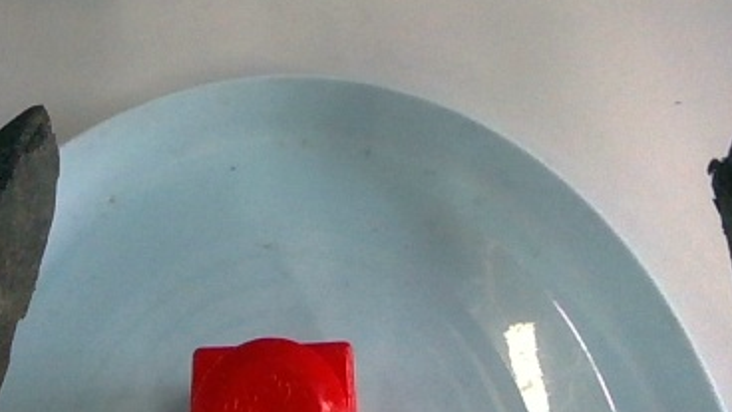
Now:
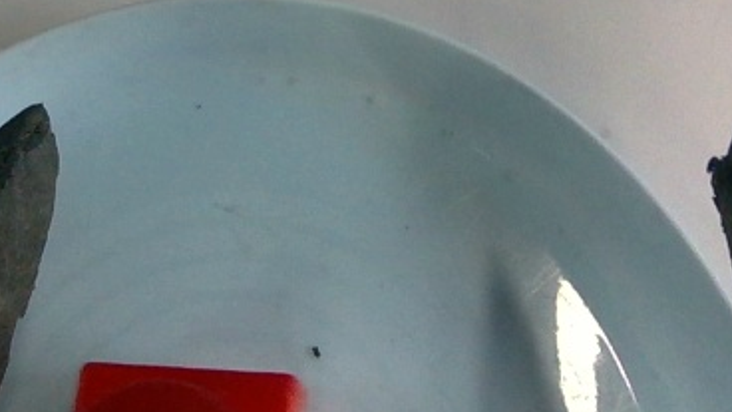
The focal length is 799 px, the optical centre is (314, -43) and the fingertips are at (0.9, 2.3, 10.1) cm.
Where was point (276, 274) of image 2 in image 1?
[309, 292]
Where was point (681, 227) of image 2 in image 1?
[617, 231]
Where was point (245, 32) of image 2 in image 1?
[266, 106]
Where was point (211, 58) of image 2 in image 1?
[240, 129]
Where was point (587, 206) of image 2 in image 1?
[544, 219]
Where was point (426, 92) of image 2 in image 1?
[412, 142]
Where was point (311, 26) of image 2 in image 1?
[318, 97]
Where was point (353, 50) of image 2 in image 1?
[352, 114]
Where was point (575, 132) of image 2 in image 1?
[531, 162]
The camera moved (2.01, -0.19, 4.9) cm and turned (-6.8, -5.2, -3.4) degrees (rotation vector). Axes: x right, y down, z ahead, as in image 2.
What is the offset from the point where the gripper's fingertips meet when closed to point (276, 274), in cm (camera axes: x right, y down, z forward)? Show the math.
Same point in image 1: (309, 292)
Lens distortion: small
Without the rotation = (309, 292) rotated by (6.8, 5.2, 3.4) degrees = (364, 187)
Parallax in x = 364 − 276 = 88 px
Pixels from centre = 364 − 314 = 50 px
Depth = (focal length × move right − pixels from centre × move ahead) ÷ parallax = (799 × 2.01 − 50 × 4.9) ÷ 88 = (1605.99 − 245) ÷ 88 = 1360.99 ÷ 88 = 15.5 cm
Right of the camera = (x − centre x) × depth ÷ focal length = (276 − 314) × 15.5 ÷ 799 = -0.7 cm
Down from the camera = (y − centre y) × depth ÷ focal length = (274 − (-43)) × 15.5 ÷ 799 = 6.1 cm
Offset = (right, down, depth) − fingertips = (-0.7, 6.1, 15.5) − (0.9, 2.3, 10.1) = (-1.6, 3.8, 5.4) cm
Between the fingers? no
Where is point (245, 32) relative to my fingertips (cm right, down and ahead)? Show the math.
Same point in image 1: (266, 106)
Lens distortion: small
Without the rotation = (266, 106) rotated by (6.8, 5.2, 3.4) degrees = (333, 8)
Parallax in x = 333 − 245 = 88 px
Pixels from centre = 333 − 314 = 19 px
Depth = (focal length × move right − pixels from centre × move ahead) ÷ parallax = (799 × 2.01 − 19 × 4.9) ÷ 88 = (1605.99 − 93.1) ÷ 88 = 1512.89 ÷ 88 = 17.2 cm
Right of the camera = (x − centre x) × depth ÷ focal length = (245 − 314) × 17.2 ÷ 799 = -1.5 cm
Down from the camera = (y − centre y) × depth ÷ focal length = (32 − (-43)) × 17.2 ÷ 799 = 1.6 cm
Offset = (right, down, depth) − fingertips = (-1.5, 1.6, 17.2) − (0.9, 2.3, 10.1) = (-2.4, -0.7, 7.1) cm
Between the fingers? no
